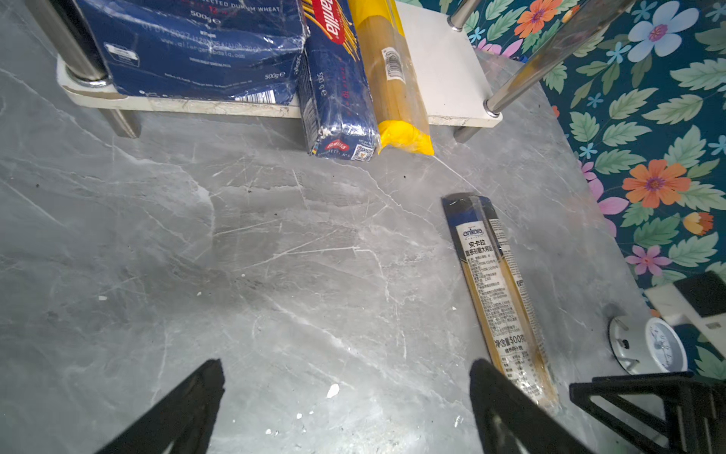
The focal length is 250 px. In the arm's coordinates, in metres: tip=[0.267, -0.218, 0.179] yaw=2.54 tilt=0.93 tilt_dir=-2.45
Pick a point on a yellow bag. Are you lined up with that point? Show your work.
Yellow bag: at (402, 117)
Spot straight below the gripper: (283, 360)
Gap right in the image: about 0.079 m
Gap up in the image: about 0.202 m
Image right, in the arm's axes = (cos(yaw), sin(yaw)) = (cos(2.54), sin(2.54)) = (-0.824, 0.566)
Image up, in the arm's axes = (-sin(yaw), cos(yaw)) = (-0.566, -0.824)
Move = gap right * image right + gap up * image up = 0.079 * (-0.824, 0.566) + 0.202 * (-0.566, -0.824) = (-0.179, -0.122) m
Target = tip + move = (0.267, -0.218) + (-0.179, -0.122) = (0.088, -0.340) m
Distance to move = sqrt((-0.179)^2 + (-0.122)^2) = 0.217 m
Lined up (within 0.02 m)? 0.217 >= 0.02, so no
